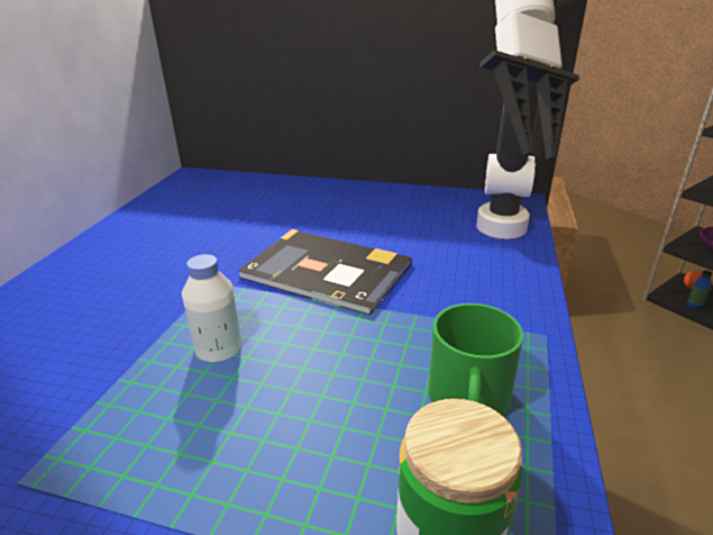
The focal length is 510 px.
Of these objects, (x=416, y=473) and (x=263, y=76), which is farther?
(x=263, y=76)

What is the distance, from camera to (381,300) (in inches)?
26.44

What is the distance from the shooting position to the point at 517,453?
33.3 cm

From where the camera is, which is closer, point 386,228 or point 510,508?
point 510,508

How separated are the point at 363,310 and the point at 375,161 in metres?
0.46

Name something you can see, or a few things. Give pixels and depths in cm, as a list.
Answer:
- mug [475, 338]: 53.7 cm
- jar [458, 479]: 31.7 cm
- book [328, 270]: 71.8 cm
- bottle [211, 310]: 54.1 cm

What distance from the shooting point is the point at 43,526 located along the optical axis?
41.1 centimetres

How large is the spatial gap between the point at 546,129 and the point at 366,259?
0.32 metres

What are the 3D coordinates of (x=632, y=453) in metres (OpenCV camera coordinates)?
(0.713, 0.479, 1.308)

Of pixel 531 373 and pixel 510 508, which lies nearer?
pixel 510 508

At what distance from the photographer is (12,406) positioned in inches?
20.62

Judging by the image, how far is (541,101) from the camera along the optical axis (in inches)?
20.27

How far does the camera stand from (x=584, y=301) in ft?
6.21

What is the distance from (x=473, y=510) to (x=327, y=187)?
777 mm

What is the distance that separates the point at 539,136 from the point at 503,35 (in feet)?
1.49

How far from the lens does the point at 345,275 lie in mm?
704

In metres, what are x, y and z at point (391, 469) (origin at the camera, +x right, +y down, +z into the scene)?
(0.031, 0.178, 0.450)

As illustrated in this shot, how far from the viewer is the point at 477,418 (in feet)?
1.18
